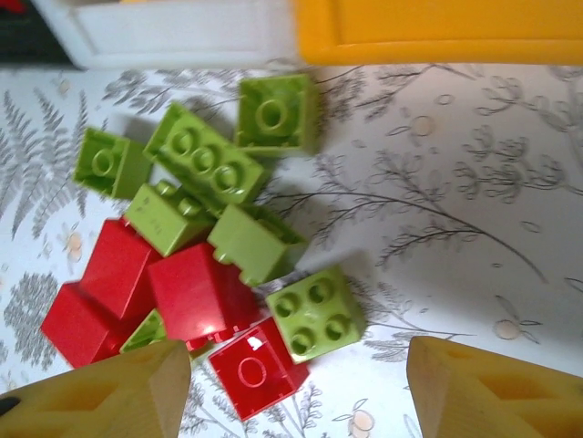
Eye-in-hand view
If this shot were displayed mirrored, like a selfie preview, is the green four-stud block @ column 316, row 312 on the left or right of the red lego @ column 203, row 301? left
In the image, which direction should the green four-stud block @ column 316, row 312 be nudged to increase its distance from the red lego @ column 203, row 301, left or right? right
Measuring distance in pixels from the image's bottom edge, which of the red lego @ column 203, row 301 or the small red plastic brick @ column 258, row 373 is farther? the red lego
